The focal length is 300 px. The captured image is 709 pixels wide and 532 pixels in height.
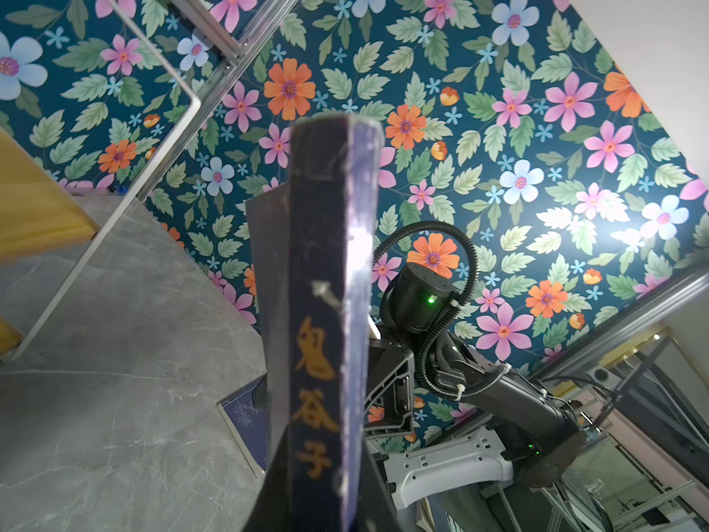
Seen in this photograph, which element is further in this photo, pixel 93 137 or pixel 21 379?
pixel 93 137

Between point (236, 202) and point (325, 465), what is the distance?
0.77m

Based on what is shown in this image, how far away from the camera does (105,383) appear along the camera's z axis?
0.37 meters

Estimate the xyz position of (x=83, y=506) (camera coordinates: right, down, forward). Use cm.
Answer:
(-28.2, 23.4, 27.7)

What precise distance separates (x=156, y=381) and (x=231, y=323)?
0.817 feet

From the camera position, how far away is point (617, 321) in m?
0.74

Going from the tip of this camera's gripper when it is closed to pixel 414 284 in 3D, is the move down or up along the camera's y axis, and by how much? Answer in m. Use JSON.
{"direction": "up", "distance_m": 0.032}

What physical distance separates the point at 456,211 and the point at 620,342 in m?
0.47

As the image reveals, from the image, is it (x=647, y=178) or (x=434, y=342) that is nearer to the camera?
(x=434, y=342)

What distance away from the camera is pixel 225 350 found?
59.8 cm

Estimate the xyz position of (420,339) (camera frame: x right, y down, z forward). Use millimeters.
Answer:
(75, 81, 357)

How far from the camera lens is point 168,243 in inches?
26.26

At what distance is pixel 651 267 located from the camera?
0.72 m

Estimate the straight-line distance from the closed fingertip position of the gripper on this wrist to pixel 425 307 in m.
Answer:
0.26

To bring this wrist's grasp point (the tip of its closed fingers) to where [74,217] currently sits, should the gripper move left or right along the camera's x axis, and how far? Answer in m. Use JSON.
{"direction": "left", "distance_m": 0.242}

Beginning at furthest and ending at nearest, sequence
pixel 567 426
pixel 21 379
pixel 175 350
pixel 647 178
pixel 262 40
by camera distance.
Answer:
pixel 647 178, pixel 262 40, pixel 175 350, pixel 567 426, pixel 21 379

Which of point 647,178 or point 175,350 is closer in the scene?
point 175,350

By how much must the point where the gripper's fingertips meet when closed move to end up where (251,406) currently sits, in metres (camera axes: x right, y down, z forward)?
(-0.188, 0.199, 0.452)

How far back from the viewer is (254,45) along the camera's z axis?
2.099 feet

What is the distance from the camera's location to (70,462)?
0.29 metres

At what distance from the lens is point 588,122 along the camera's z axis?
67.0 cm

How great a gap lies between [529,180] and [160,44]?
2.532ft

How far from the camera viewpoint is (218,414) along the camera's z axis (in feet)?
1.60

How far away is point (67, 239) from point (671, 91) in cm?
100.1

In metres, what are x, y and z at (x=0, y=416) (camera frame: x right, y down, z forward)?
(-0.364, 0.145, 0.266)

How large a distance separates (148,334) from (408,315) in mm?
433

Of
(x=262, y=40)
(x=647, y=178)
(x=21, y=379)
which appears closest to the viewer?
(x=21, y=379)
